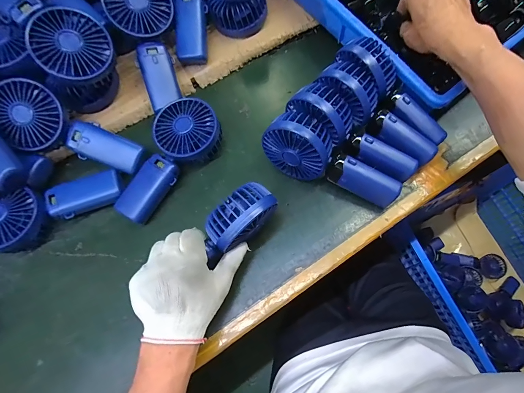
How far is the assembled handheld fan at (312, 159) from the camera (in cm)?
38.7
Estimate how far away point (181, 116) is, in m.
0.39
